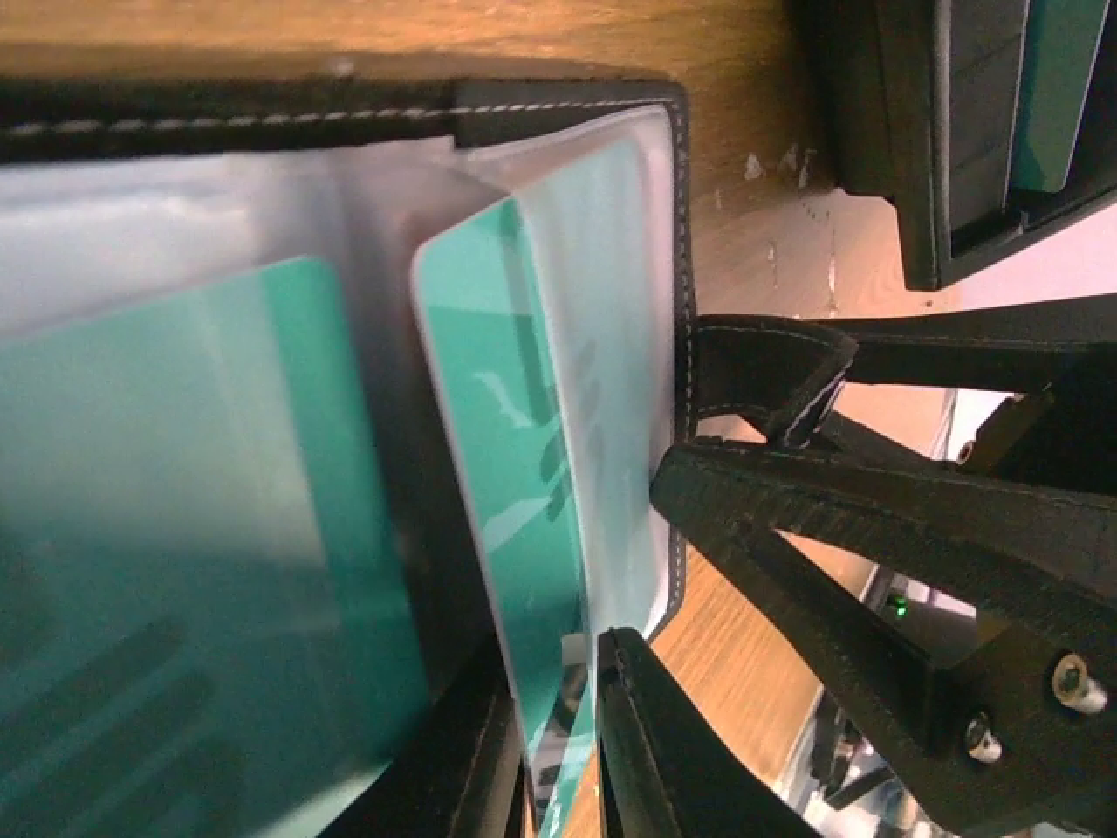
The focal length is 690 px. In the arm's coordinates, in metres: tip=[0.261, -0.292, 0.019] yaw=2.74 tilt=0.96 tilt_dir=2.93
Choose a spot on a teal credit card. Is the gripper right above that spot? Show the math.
Teal credit card: at (212, 664)
Going straight down, the gripper lands at: (561, 671)
Error right in the image ≈ -0.045 m
Error up in the image ≈ 0.027 m
Image right, in the arm's axes = (cos(yaw), sin(yaw)) = (cos(2.74), sin(2.74)) = (-0.920, 0.391)
Image up, in the arm's axes = (-sin(yaw), cos(yaw)) = (-0.391, -0.920)
Move = error right × image right + error up × image up = -0.045 × (-0.920, 0.391) + 0.027 × (-0.391, -0.920) = (0.031, -0.042) m
Goal = tip + move = (0.261, -0.292) + (0.031, -0.042) = (0.292, -0.334) m
Distance to move = √(0.031² + (-0.042)²) = 0.052 m
Lined up (within 0.02 m)? 0.052 ≥ 0.02, so no
